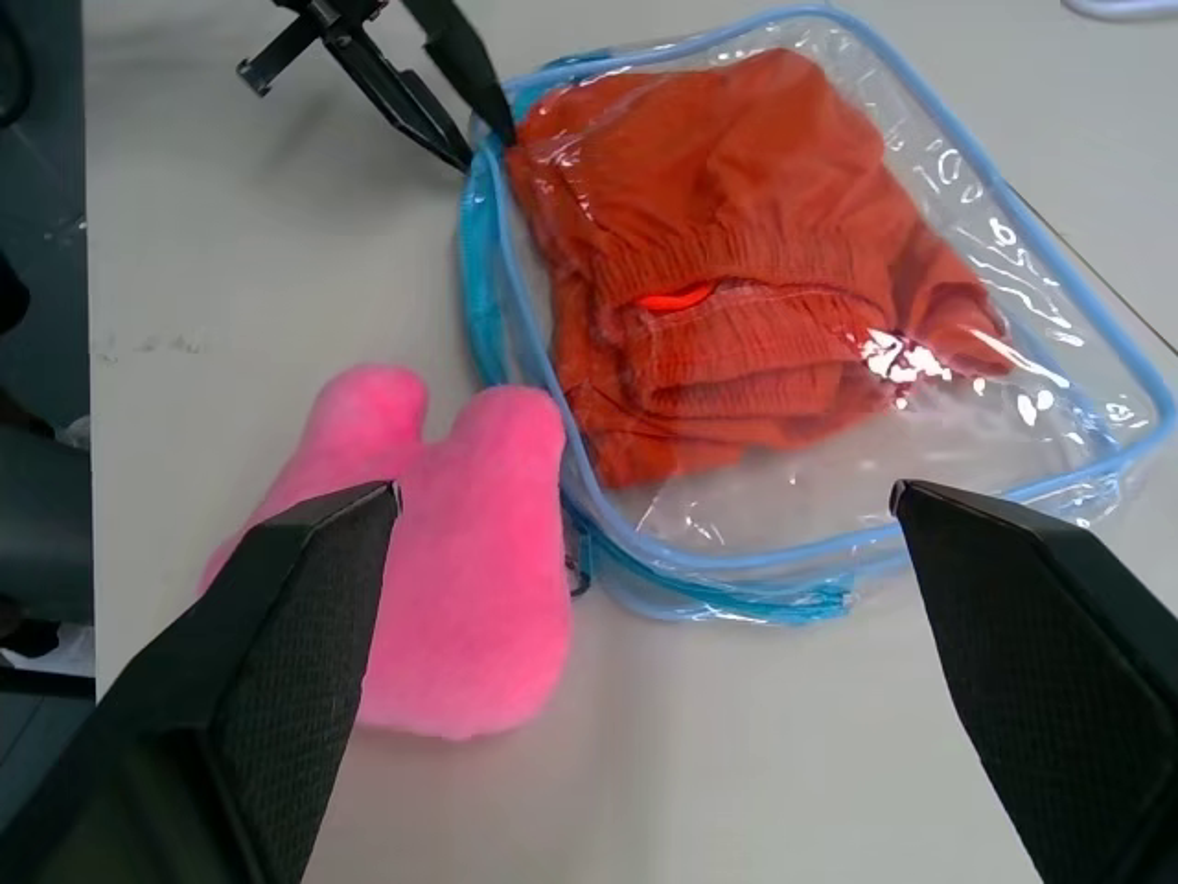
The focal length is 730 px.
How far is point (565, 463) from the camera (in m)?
0.226
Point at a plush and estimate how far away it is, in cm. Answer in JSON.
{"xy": [468, 654], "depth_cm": 16.4}
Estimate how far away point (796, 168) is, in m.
0.277
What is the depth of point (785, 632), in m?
0.211
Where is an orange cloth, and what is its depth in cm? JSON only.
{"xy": [726, 229], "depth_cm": 25.8}
